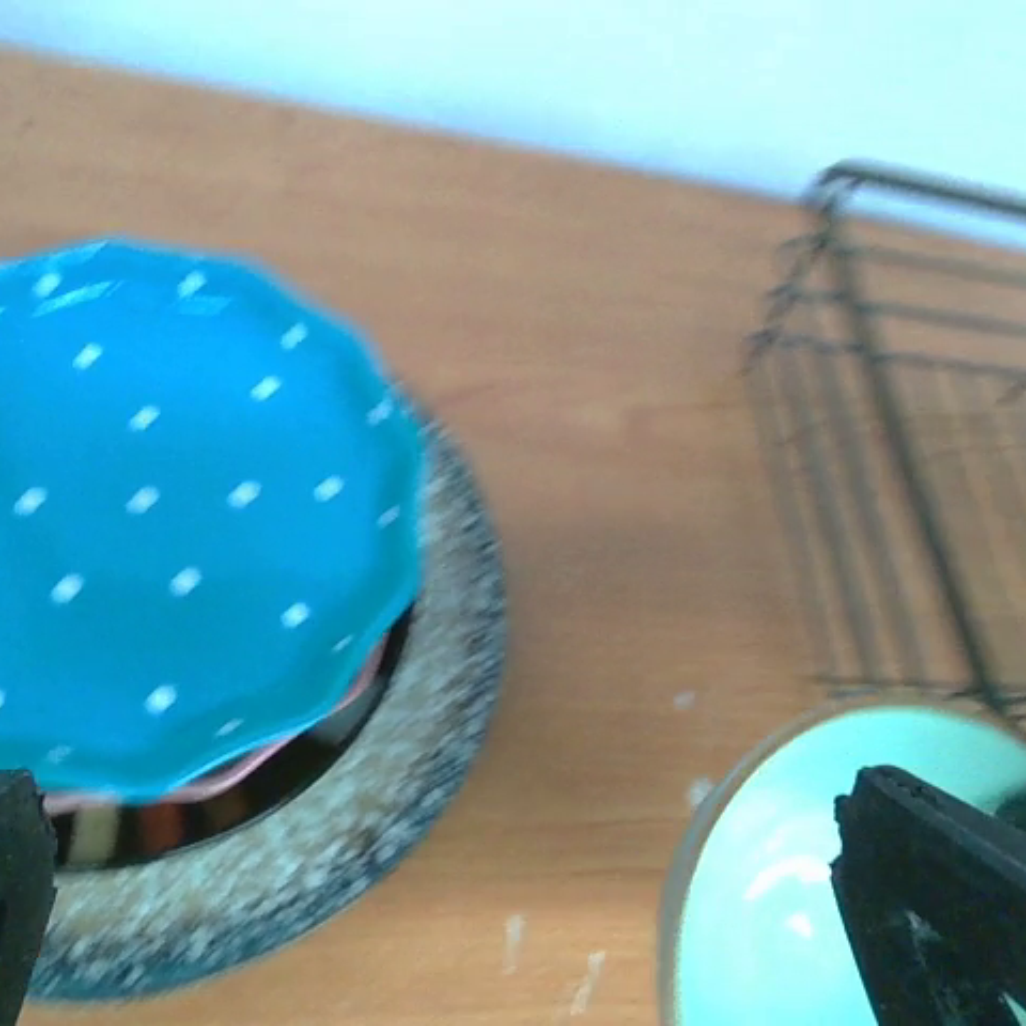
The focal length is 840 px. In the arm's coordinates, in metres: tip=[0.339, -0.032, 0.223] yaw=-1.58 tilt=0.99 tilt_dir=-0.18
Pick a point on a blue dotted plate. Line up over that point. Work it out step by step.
Blue dotted plate: at (88, 514)
Spot straight below the gripper: (286, 942)
Error right in the picture ≈ -0.078 m
Error up in the picture ≈ 0.121 m
Picture right, in the arm's axes = (cos(yaw), sin(yaw)) = (cos(-1.58), sin(-1.58)) = (-0.009, -1.000)
Picture up, in the arm's axes = (-sin(yaw), cos(yaw)) = (1.000, -0.009)
Move = error right × picture right + error up × picture up = -0.078 × (-0.009, -1.000) + 0.121 × (1.000, -0.009) = (0.122, 0.077) m
New position = tip + move = (0.339, -0.032) + (0.122, 0.077) = (0.461, 0.045) m
Length of the move = √(0.122² + 0.077²) = 0.144 m
Lined up before moving (within 0.02 m)? 0.144 ≥ 0.02, so no
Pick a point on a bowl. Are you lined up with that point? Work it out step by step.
Bowl: at (755, 945)
Spot straight below the gripper: (286, 942)
Error right in the picture ≈ 0.107 m
Error up in the picture ≈ -0.005 m
Picture right, in the arm's axes = (cos(yaw), sin(yaw)) = (cos(-1.58), sin(-1.58)) = (-0.009, -1.000)
Picture up, in the arm's axes = (-sin(yaw), cos(yaw)) = (1.000, -0.009)
Move = error right × picture right + error up × picture up = 0.107 × (-0.009, -1.000) + (-0.005) × (1.000, -0.009) = (-0.006, -0.107) m
New position = tip + move = (0.339, -0.032) + (-0.006, -0.107) = (0.333, -0.139) m
Length of the move = √((-0.006)² + (-0.107)²) = 0.107 m
Lined up (within 0.02 m)? 0.107 ≥ 0.02, so no
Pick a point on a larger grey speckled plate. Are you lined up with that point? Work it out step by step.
Larger grey speckled plate: at (142, 930)
Spot straight below the gripper: (286, 942)
Error right in the picture ≈ -0.044 m
Error up in the picture ≈ 0.003 m
Picture right, in the arm's axes = (cos(yaw), sin(yaw)) = (cos(-1.58), sin(-1.58)) = (-0.009, -1.000)
Picture up, in the arm's axes = (-sin(yaw), cos(yaw)) = (1.000, -0.009)
Move = error right × picture right + error up × picture up = -0.044 × (-0.009, -1.000) + 0.003 × (1.000, -0.009) = (0.003, 0.044) m
New position = tip + move = (0.339, -0.032) + (0.003, 0.044) = (0.342, 0.012) m
Length of the move = √(0.003² + 0.044²) = 0.044 m
Lined up (within 0.02 m)? 0.044 ≥ 0.02, so no
